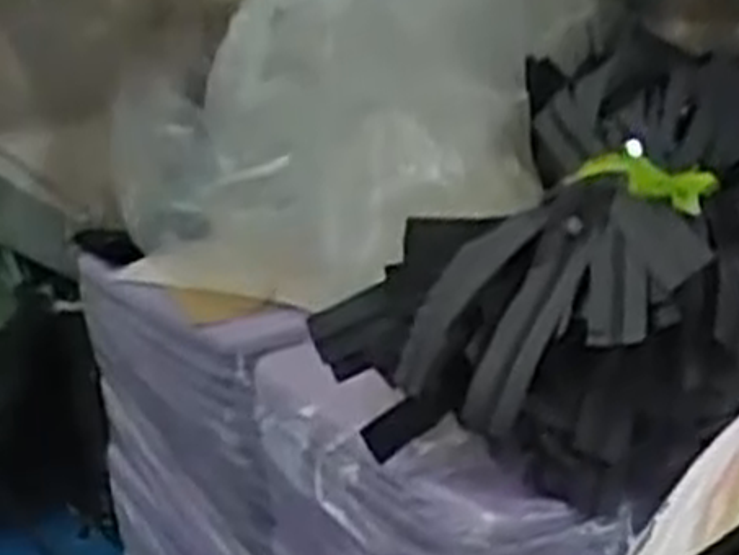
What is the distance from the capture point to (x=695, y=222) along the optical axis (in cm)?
97.0

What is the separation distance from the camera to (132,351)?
1.35m

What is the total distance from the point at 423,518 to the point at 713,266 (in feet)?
0.90

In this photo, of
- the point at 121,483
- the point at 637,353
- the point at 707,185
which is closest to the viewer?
the point at 637,353

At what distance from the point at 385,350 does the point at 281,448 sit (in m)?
0.15

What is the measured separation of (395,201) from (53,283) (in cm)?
70.8

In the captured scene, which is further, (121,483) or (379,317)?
(121,483)

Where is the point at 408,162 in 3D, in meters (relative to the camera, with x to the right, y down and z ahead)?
(0.029, -0.087, 1.001)

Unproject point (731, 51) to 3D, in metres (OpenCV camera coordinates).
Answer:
(0.305, -0.190, 1.149)

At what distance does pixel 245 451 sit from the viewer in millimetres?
1223

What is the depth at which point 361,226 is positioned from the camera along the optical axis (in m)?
1.01

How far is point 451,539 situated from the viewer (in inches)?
37.14

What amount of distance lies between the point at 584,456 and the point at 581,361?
0.232ft

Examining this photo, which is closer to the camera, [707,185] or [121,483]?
[707,185]

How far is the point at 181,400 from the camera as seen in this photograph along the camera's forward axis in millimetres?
1278

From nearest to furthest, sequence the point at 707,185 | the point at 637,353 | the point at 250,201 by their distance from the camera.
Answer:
the point at 637,353 < the point at 707,185 < the point at 250,201

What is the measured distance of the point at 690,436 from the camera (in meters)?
0.95

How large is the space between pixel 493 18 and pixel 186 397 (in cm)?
46.1

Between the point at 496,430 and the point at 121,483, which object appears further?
the point at 121,483

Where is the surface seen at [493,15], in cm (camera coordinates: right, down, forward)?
(10.5, -22.4, 114.1)

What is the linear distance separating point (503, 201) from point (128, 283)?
47.3 centimetres

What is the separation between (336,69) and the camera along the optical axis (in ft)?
3.66

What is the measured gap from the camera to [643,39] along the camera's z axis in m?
1.22
